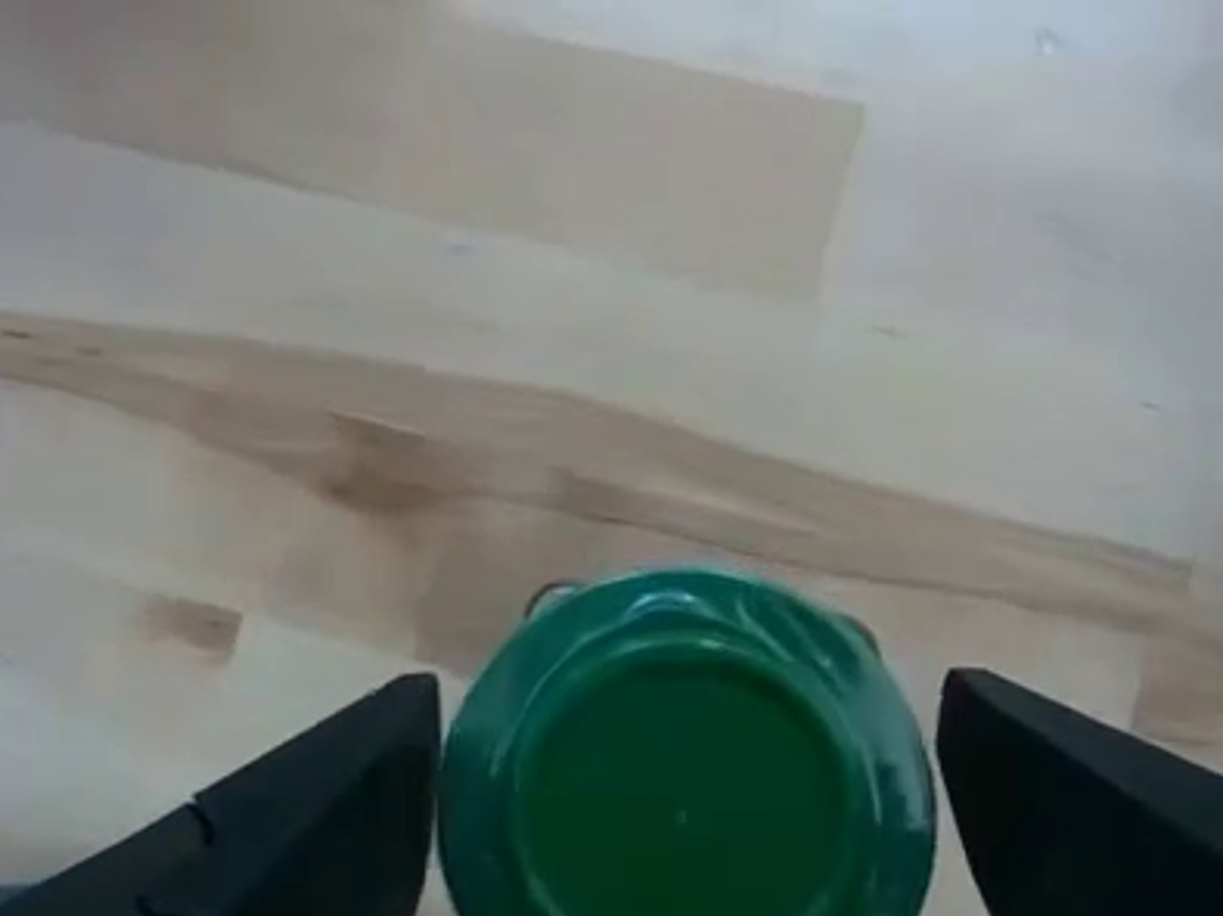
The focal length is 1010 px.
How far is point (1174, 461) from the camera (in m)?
0.194
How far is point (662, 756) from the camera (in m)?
0.088
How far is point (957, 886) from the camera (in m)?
0.190
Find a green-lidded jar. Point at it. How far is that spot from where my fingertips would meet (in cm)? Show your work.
Where the fingertips would meet: at (715, 729), depth ≈ 10.9 cm
Green-lidded jar: at (690, 790), depth ≈ 8.8 cm
Forward = object depth − fingertip depth = 8.8 − 10.9 = -2.1 cm
Right of the fingertips ≈ -0.4 cm
Down from the fingertips ≈ 0.2 cm
Straight-line distance = √(forward² + right² + down²) = √((-2.1)² + (-0.4)² + 0.2²) = 2.1 cm
